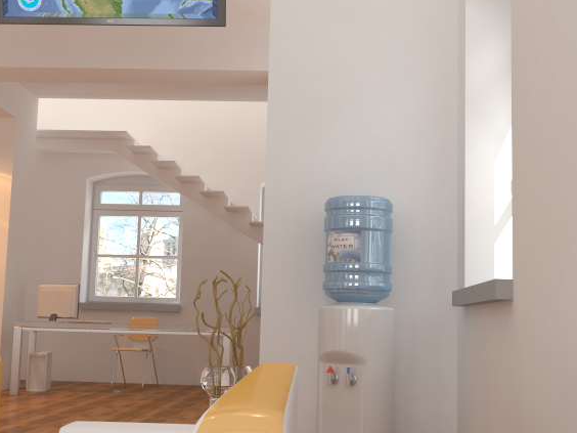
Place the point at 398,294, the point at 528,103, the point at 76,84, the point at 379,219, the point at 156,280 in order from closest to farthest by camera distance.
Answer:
the point at 528,103 < the point at 379,219 < the point at 398,294 < the point at 76,84 < the point at 156,280

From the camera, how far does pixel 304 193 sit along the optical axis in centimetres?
530

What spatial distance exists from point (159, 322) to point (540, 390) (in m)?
8.98

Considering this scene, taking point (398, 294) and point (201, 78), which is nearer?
point (398, 294)

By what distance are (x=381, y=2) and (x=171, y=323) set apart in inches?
279

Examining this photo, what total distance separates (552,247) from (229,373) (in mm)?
2680

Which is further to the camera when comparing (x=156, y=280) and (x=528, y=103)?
(x=156, y=280)

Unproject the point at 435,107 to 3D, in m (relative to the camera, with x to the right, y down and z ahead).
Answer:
(0.86, -0.64, 5.32)

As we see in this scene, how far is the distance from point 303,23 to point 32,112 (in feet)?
19.8

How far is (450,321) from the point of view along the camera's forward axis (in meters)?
5.17

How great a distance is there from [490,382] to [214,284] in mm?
1902

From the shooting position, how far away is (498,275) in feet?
16.0

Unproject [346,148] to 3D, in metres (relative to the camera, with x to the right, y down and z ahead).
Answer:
(0.34, -0.40, 5.32)

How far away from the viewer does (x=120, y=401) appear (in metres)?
8.91

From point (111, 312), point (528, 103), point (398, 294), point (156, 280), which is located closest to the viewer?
point (528, 103)

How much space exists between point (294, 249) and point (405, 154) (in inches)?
33.7

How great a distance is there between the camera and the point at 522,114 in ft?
11.4

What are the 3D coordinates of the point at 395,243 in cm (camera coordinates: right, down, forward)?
(62, 15, 524)

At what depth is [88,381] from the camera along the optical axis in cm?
1162

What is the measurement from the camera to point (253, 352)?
455 inches

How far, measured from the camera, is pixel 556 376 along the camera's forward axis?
287 cm

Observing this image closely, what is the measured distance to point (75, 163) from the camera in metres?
12.0

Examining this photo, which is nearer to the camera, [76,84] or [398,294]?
[398,294]
